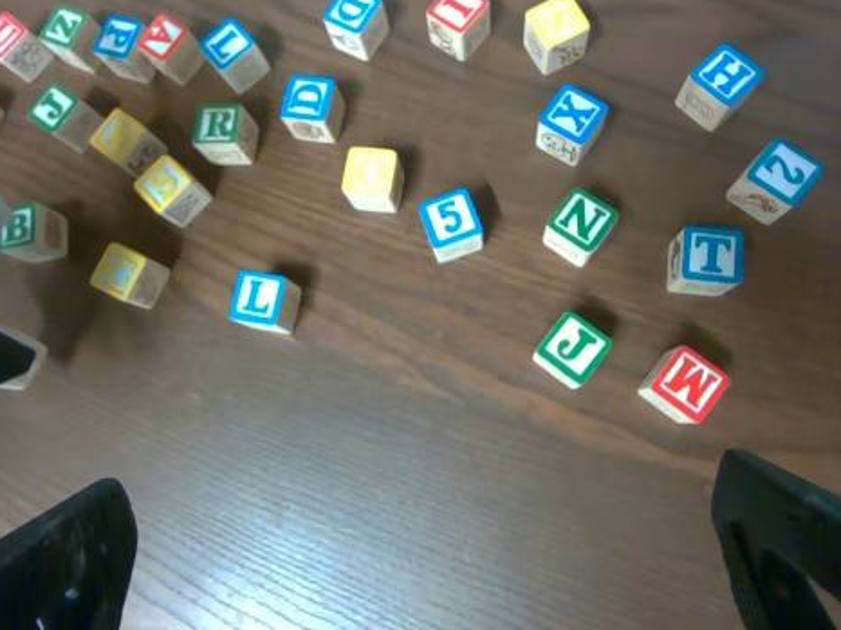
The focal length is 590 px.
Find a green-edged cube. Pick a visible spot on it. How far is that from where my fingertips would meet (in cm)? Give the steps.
Where the fingertips would meet: pixel (404, 517), depth: about 9.5 cm
Green-edged cube: pixel (574, 349), depth: about 31.4 cm
Forward = object depth - fingertip depth = 31.4 - 9.5 = 21.9 cm
Right of the fingertips: about 9.1 cm
Down from the fingertips: about -0.9 cm
Distance = sqrt(forward^2 + right^2 + down^2) = sqrt(21.9^2 + 9.1^2 + (-0.9)^2) = 23.7 cm
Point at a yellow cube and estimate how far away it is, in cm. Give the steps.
Location: (372, 172)
Edges: (369, 211), (376, 148)
Size in the image = sqrt((376 - 369)^2 + (211 - 148)^2) = 63 px
True size: about 3.9 cm
Depth = focal length * true size / size in the image = 590 * 3.9 / 63 = 36.5 cm
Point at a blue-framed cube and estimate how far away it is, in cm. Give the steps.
Location: (574, 116)
Edges: (553, 156), (587, 93)
Size in the image = sqrt((587 - 553)^2 + (156 - 93)^2) = 72 px
True size: about 4.1 cm
Depth = focal length * true size / size in the image = 590 * 4.1 / 72 = 33.6 cm
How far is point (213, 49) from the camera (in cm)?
38.9
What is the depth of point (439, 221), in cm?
34.0
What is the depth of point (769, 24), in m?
0.368
